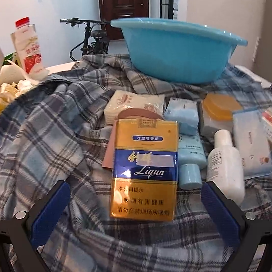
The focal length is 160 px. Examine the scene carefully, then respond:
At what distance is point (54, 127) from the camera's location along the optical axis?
0.164m

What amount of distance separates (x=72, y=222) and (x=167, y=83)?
23.3 centimetres

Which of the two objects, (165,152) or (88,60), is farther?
(88,60)

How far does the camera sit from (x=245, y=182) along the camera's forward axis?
0.134m

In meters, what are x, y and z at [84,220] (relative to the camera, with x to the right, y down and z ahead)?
(-0.044, 0.072, 0.114)

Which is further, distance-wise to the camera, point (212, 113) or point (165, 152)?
point (212, 113)

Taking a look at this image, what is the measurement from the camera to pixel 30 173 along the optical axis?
0.118m

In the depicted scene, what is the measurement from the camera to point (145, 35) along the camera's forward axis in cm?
21.7

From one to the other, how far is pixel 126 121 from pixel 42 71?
360 mm

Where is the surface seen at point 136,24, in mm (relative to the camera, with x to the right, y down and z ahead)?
(2, -168, 190)

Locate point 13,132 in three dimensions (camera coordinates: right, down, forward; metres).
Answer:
(-0.172, -0.006, 0.169)

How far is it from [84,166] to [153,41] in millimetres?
214

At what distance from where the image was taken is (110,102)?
0.201 metres

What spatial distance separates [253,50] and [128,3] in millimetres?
2992

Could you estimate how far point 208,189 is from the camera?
9.3 cm

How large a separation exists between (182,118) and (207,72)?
150 millimetres

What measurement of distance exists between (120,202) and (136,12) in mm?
4044

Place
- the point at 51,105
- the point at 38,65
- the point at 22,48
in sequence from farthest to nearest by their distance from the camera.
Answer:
the point at 38,65 → the point at 22,48 → the point at 51,105

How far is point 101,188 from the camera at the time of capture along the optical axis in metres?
0.145

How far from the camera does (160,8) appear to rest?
2101 mm

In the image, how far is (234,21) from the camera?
1002 millimetres

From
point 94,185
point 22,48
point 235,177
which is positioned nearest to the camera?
point 235,177
